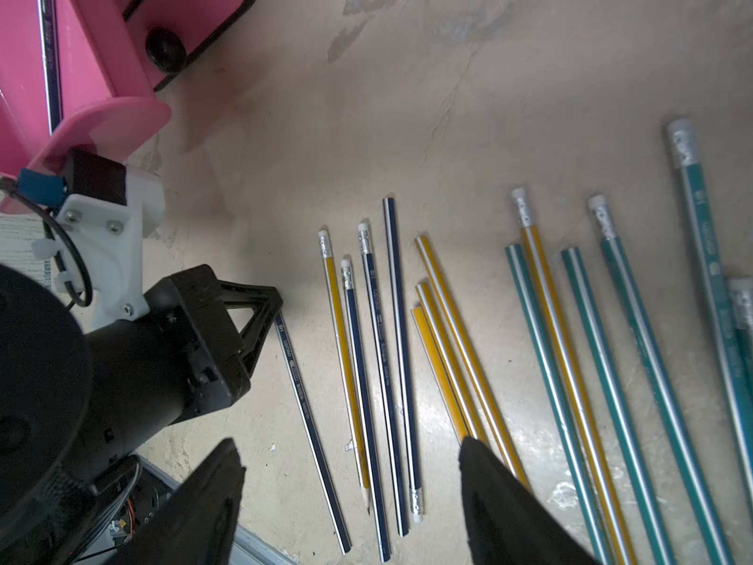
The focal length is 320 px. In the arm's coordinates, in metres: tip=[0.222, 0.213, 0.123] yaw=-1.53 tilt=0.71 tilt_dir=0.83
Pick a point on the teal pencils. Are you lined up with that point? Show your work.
Teal pencils: at (705, 254)
Spot straight below the gripper: (446, 377)
Gap right in the picture ≈ 0.105 m
Gap up in the picture ≈ 0.062 m
Picture right, in the arm's axes = (cos(yaw), sin(yaw)) = (cos(-1.53), sin(-1.53)) = (0.041, -0.999)
Picture up, in the arm's axes = (-sin(yaw), cos(yaw)) = (0.999, 0.041)
Move = gap right · picture right + gap up · picture up = 0.105 · (0.041, -0.999) + 0.062 · (0.999, 0.041) = (0.066, -0.102) m
Goal = tip + move = (0.222, 0.213) + (0.066, -0.102) = (0.288, 0.111) m
Length of the move = √(0.066² + (-0.102)²) = 0.121 m
Lined up (within 0.02 m)? 0.121 ≥ 0.02, so no
